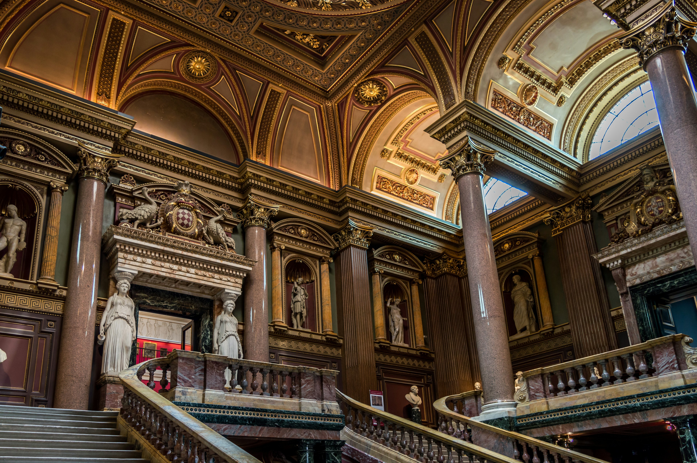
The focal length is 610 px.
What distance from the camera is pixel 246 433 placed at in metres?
8.43

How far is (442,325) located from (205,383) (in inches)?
425

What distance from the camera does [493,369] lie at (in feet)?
37.4

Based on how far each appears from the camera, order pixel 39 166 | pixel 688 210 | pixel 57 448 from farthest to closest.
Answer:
1. pixel 39 166
2. pixel 688 210
3. pixel 57 448

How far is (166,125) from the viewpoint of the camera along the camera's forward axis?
50.2 ft

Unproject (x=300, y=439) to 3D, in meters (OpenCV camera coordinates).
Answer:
(-0.71, 3.06, 8.88)

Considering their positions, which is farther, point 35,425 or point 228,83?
point 228,83

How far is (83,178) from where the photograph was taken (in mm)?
12789

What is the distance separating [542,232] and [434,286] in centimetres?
362

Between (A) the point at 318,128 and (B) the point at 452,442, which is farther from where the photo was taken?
(A) the point at 318,128

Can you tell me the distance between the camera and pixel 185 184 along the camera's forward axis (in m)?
14.3

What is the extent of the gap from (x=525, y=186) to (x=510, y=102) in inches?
86.0

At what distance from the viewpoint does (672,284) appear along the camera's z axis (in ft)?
44.2

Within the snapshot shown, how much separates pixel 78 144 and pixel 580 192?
1252 centimetres

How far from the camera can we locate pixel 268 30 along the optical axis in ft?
48.9

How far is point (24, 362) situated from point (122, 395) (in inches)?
122

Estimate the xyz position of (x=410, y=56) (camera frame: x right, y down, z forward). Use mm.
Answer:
(1562, -4410, 15258)

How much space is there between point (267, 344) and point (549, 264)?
27.4ft

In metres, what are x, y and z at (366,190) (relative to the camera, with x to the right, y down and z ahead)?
(0.55, -1.21, 18.05)

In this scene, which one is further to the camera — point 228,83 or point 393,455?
point 228,83

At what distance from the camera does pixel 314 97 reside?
55.6ft

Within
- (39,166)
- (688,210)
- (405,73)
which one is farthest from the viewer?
(405,73)

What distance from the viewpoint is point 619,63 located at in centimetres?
1627
